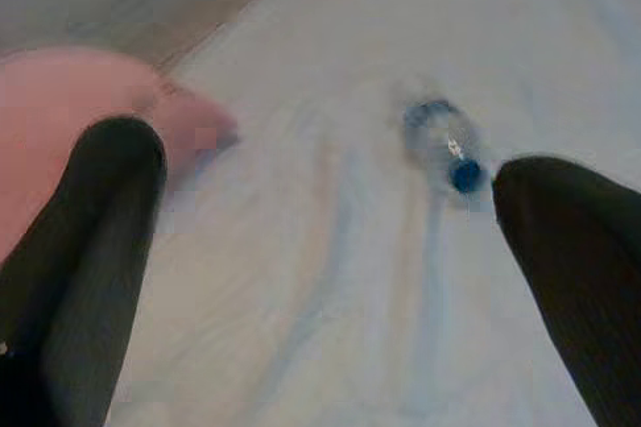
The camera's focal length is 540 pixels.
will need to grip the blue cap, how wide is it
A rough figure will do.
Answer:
about 3 centimetres
